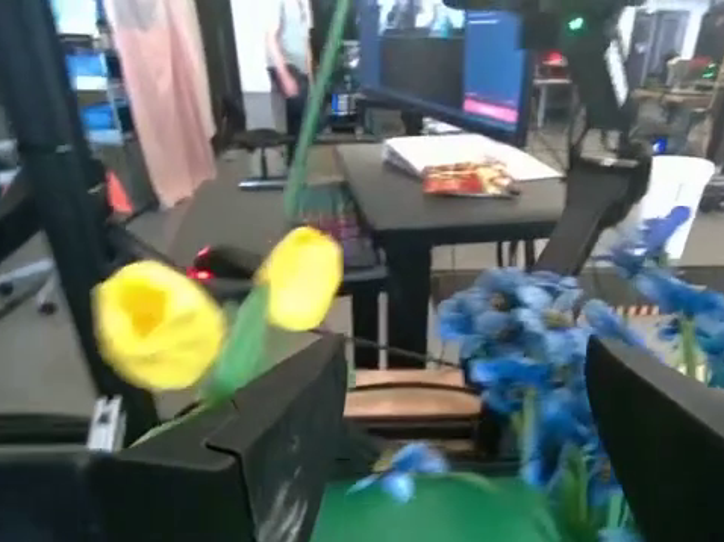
(1) how much further does the gripper need to advance to be level with the yellow tulip at x=159, y=318
(Unit: centimeters)
Solution: Looks like 3 cm.
(2) Is it a move to the right to line the TCP up with the yellow tulip at x=159, y=318? Yes or no?
Solution: no
